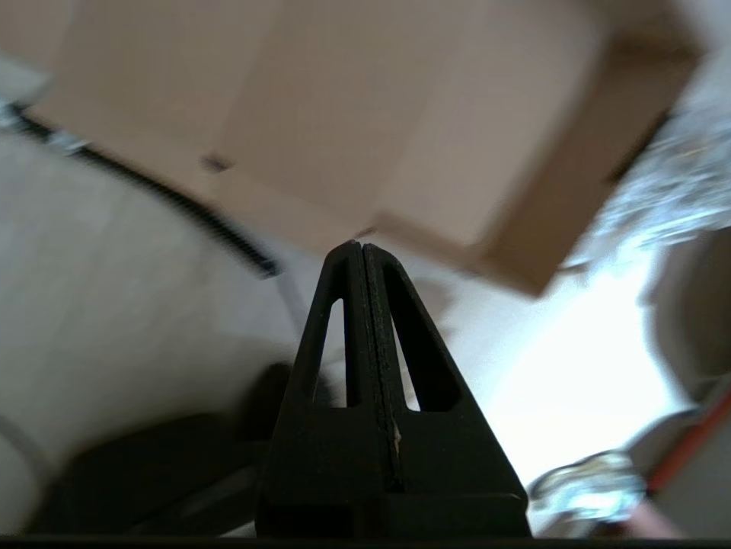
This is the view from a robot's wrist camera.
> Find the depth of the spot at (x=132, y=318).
~21.7 in
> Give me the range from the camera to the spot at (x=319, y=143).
~18.0 in
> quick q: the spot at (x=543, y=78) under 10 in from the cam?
nope
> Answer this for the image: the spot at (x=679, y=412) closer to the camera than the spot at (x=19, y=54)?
nope
